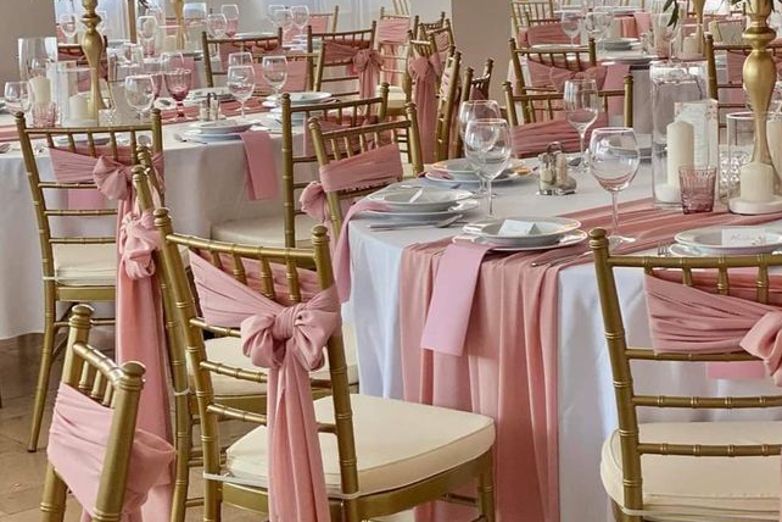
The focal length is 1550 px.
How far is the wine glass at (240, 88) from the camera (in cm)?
582.4
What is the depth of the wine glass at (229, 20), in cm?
914.8
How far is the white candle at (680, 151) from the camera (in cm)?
362.3
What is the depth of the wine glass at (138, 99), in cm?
542.6
